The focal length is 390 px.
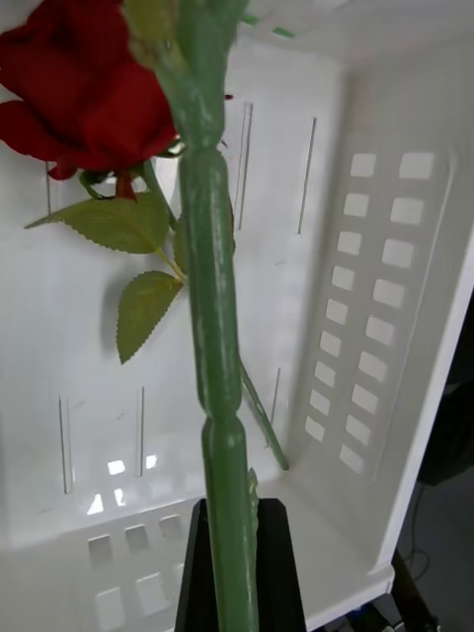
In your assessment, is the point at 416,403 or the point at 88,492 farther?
the point at 88,492

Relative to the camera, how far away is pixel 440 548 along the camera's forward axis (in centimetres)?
223.5

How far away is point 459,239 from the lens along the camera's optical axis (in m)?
0.202

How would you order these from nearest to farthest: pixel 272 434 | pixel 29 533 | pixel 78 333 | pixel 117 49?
pixel 117 49, pixel 78 333, pixel 29 533, pixel 272 434

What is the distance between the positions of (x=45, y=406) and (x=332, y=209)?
22.5 cm

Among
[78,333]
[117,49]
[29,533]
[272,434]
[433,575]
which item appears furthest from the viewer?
[433,575]

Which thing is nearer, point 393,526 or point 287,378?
point 393,526

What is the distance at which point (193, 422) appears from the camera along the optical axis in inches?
11.05

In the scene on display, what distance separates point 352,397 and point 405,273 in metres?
0.096

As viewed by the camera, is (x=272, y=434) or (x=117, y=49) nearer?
(x=117, y=49)

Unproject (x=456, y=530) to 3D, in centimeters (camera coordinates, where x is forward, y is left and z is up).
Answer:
(225.1, -131.9, -125.4)

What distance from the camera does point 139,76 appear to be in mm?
140

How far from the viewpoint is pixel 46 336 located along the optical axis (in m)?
0.218

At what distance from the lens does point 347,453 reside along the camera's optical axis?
0.283m

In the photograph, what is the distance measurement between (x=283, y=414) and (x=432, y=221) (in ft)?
0.611

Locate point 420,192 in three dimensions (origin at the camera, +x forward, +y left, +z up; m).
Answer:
(0.217, -0.106, 0.071)

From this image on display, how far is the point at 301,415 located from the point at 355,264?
13.4 cm

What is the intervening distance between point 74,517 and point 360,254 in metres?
0.264

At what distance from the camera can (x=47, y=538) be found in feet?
0.852

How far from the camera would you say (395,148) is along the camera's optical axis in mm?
227

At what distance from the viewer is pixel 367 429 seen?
0.867 feet

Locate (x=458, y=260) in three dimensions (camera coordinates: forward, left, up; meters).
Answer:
(0.203, -0.120, 0.030)

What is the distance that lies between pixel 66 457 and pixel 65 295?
0.354 ft
